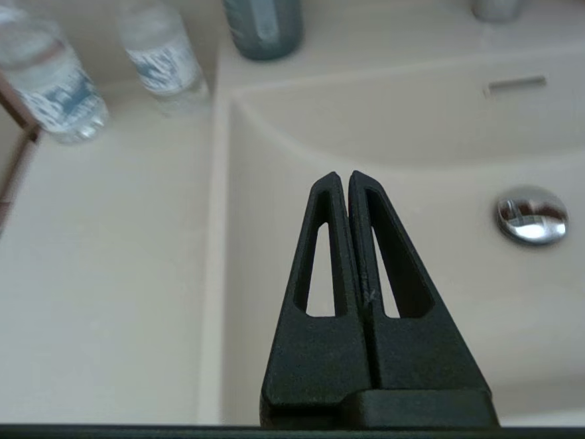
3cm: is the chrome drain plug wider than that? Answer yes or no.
Yes
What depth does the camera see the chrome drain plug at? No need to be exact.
43cm
